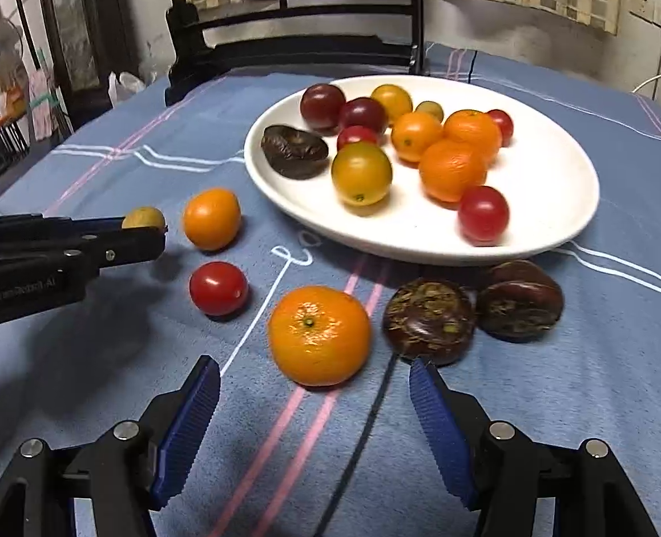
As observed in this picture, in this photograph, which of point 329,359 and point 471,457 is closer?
point 471,457

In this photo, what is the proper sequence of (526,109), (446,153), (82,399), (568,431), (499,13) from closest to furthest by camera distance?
(568,431) < (82,399) < (446,153) < (526,109) < (499,13)

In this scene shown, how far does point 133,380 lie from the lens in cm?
15.2

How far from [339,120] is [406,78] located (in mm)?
118

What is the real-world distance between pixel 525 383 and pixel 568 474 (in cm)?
8.4

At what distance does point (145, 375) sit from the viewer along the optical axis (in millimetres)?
154

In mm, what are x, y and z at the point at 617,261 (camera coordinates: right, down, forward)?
(193, -5, 177)

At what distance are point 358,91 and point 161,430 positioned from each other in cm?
32.9

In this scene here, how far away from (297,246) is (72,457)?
0.165m

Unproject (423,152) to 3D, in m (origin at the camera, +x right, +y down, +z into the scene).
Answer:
(0.061, -0.074, 0.213)

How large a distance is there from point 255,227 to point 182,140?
187mm

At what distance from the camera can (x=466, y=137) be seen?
22.5 centimetres

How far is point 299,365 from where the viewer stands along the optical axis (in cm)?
13.1

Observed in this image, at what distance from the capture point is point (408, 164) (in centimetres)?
24.8

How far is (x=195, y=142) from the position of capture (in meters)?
0.322

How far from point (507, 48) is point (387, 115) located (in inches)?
35.65

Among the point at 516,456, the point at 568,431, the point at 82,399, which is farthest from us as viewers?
the point at 82,399

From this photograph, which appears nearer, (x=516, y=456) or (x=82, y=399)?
(x=516, y=456)

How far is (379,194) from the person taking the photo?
199 mm

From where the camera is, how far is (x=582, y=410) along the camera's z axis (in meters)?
0.122

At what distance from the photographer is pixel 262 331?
6.67 inches

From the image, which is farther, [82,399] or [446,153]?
[446,153]

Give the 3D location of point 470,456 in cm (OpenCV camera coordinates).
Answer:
(3.3, 4.4, 6.9)
